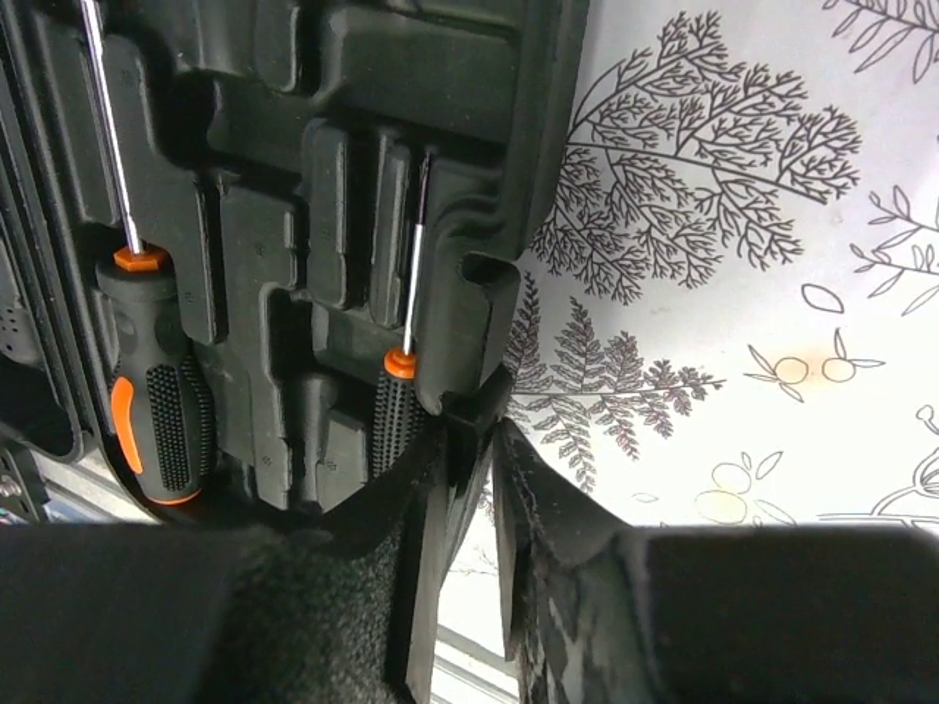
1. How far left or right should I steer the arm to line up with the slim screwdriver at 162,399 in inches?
Left by 4.0 inches.
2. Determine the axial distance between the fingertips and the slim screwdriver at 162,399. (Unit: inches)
1.1 inches.
